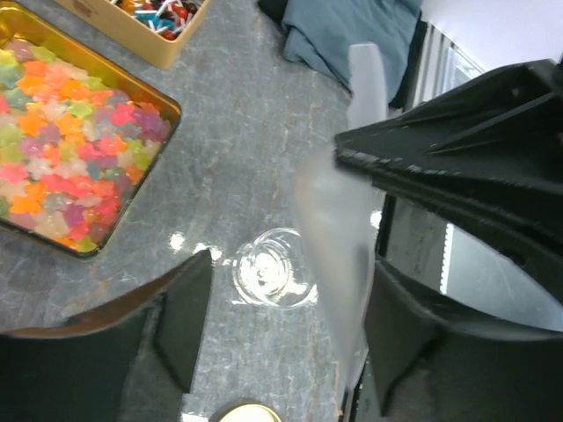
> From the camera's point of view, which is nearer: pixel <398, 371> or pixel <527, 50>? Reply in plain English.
Measured from the camera, the closer of pixel <398, 371> and pixel <527, 50> is pixel <398, 371>.
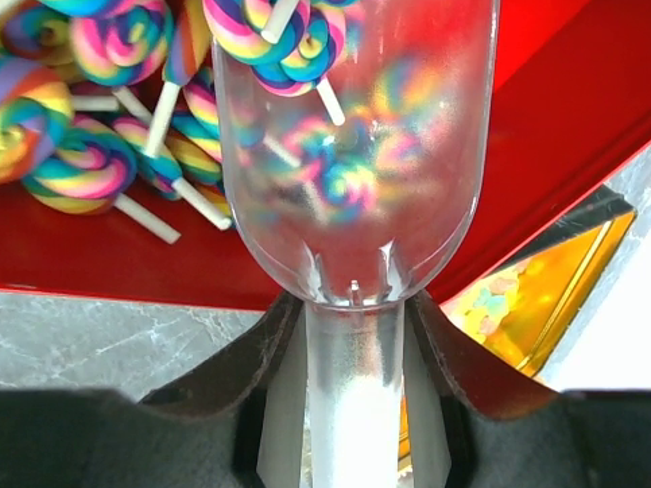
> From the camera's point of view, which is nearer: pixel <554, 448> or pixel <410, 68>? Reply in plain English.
Measured from the camera, the closer of pixel <554, 448> and pixel <410, 68> is pixel <554, 448>.
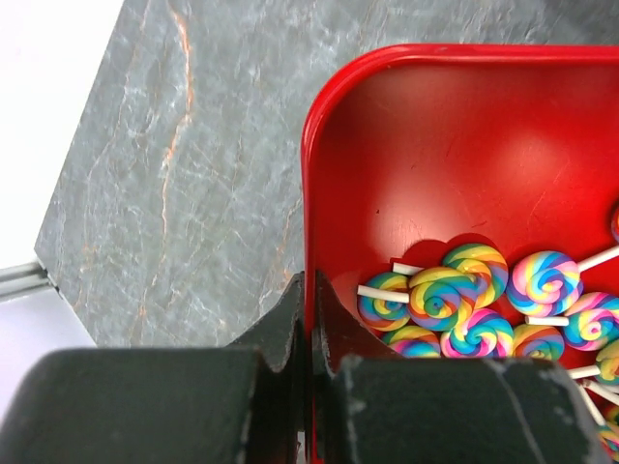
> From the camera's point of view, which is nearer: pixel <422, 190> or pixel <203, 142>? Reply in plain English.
Measured from the camera, the closer of pixel <422, 190> and pixel <203, 142> is pixel <422, 190>.
